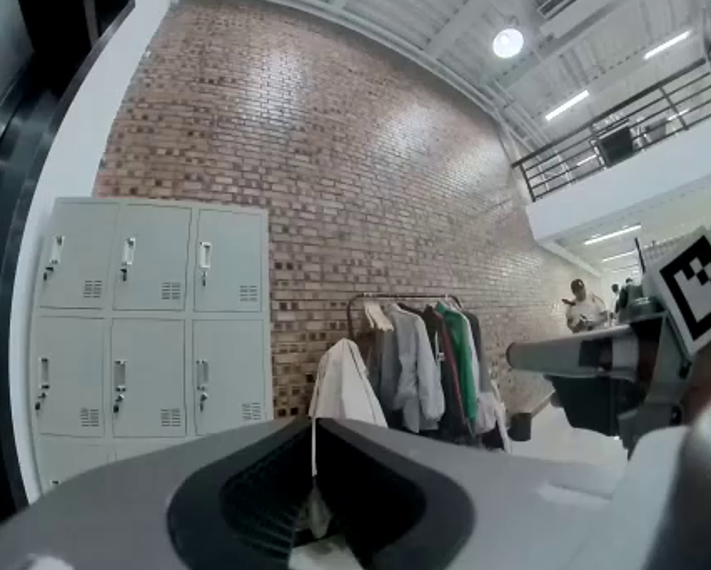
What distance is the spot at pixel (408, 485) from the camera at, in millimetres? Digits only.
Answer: 59
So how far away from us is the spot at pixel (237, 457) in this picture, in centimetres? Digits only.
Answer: 6.3
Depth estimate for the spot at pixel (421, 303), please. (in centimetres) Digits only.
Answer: 163.3
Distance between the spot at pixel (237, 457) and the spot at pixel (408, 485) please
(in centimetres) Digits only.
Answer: 5.2
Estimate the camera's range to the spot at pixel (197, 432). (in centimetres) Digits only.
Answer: 61.5
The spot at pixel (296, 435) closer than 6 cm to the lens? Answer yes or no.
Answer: no
